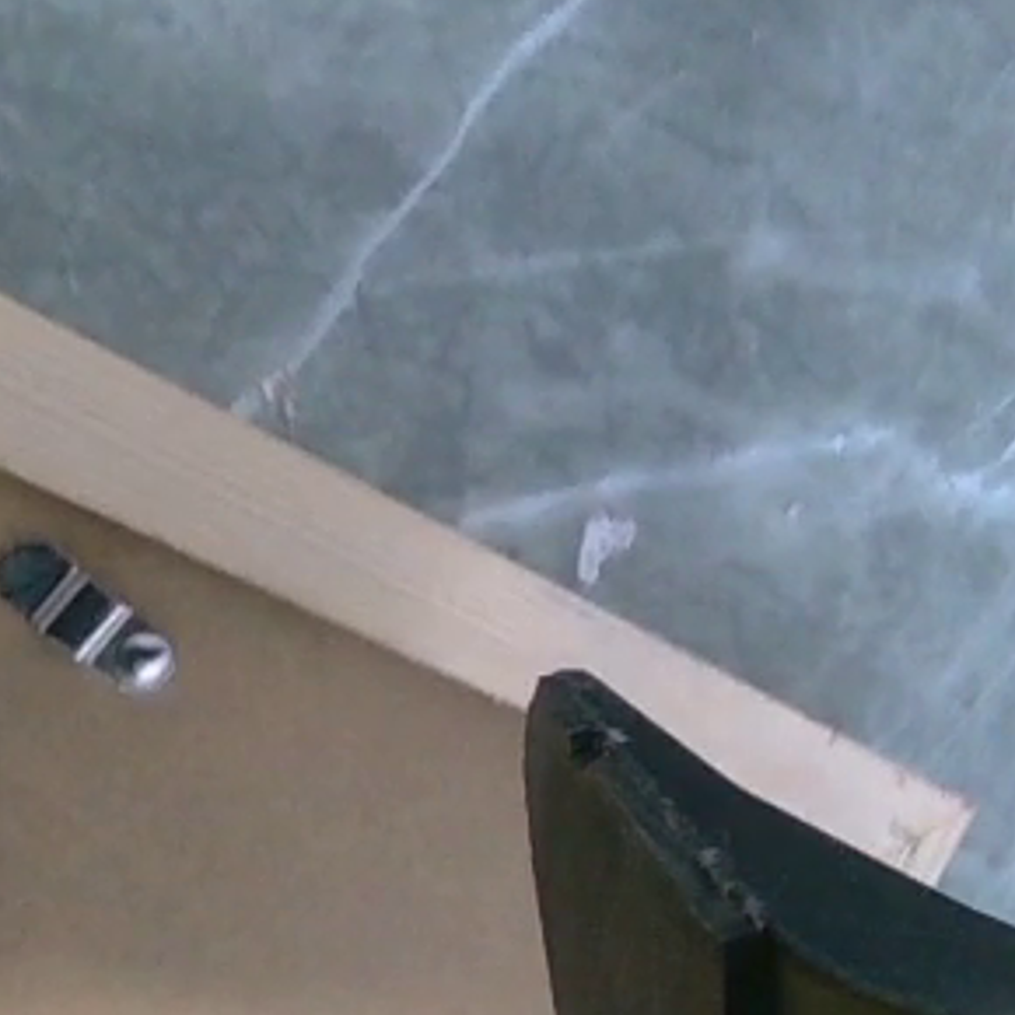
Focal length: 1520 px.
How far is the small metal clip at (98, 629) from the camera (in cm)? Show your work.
Physical span ~ 2.3 cm
Opposite edges: (4, 554), (165, 683)
Apparent span = sqrt((165 - 4)**2 + (683 - 554)**2) = 206 px
Distance from the camera = focal length * physical span / apparent span = 1520 * 2.3 / 206 = 17.0 cm
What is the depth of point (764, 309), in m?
0.195
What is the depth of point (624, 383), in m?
0.189
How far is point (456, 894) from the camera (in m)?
0.191
